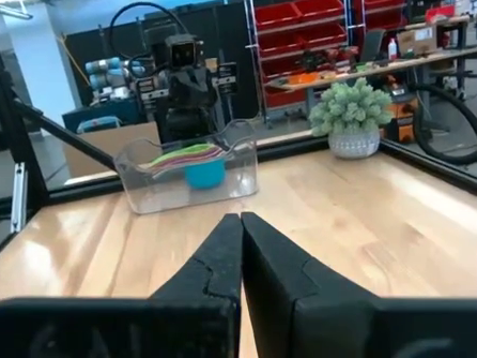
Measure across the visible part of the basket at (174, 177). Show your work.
Physical size ≈ 22.3 cm
Edge pixels: (122, 181), (256, 155)
Size in pixels = √((256 − 122)² + (181 − 155)²) = 136 px
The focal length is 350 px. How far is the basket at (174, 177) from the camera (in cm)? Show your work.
Depth = focal length × physical size ÷ size in pixels = 350 × 22.3 ÷ 136 = 57.4 cm
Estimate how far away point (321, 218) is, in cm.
48.1
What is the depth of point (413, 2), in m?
3.360
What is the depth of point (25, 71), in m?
4.395
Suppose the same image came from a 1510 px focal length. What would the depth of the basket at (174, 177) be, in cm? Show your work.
Depth = focal length × physical size ÷ size in pixels = 1510 × 22.3 ÷ 136 = 247.6 cm
